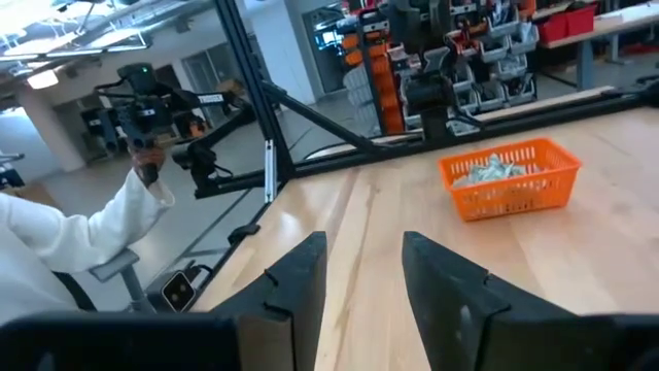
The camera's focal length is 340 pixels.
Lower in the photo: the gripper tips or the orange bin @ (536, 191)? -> the gripper tips
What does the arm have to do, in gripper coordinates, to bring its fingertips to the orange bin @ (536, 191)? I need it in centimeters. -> right: 23.4 cm; down: 8.8 cm; forward: 27.5 cm
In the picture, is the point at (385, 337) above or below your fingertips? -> below
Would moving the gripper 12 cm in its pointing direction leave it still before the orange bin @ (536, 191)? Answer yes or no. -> yes
